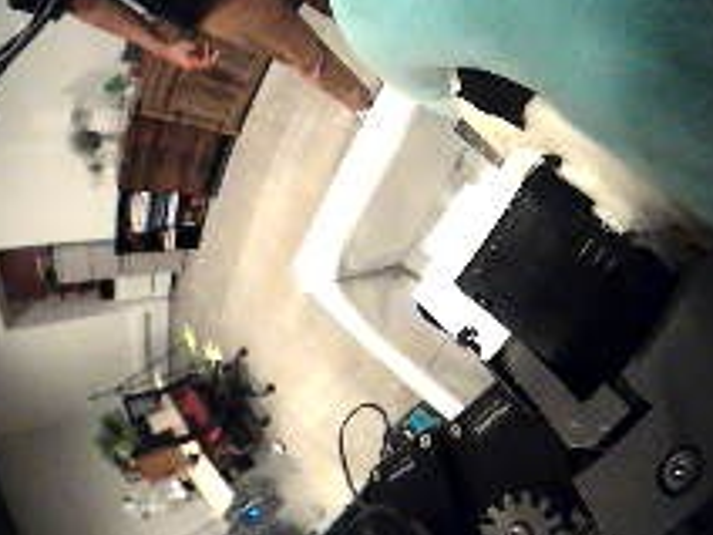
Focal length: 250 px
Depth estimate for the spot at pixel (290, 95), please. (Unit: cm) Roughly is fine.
Estimated at 141 cm.

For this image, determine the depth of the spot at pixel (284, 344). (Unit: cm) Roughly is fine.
I'd say 168 cm.

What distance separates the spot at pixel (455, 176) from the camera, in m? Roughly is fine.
Depth: 0.29 m.

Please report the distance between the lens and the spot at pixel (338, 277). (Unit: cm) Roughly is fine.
24 cm, roughly.

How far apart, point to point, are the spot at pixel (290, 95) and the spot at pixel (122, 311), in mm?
About 2812 mm.

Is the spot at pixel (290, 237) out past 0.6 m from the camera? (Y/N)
Y

